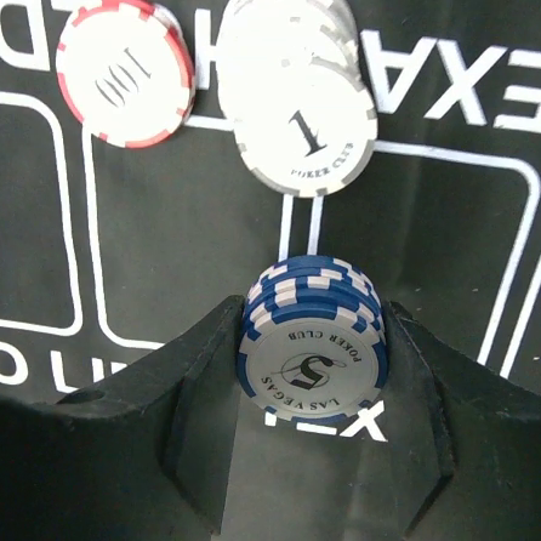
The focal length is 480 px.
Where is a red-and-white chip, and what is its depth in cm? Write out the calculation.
Pixel: (124, 64)
Edges: (70, 16), (179, 125)
Apparent size = √((179 − 70)² + (125 − 16)²) = 154 px
Physical size ≈ 4.2 cm
Depth = focal length × physical size ÷ apparent size = 480 × 4.2 ÷ 154 = 13.1 cm
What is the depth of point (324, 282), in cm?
12.6
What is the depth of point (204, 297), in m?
0.180
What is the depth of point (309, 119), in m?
0.132
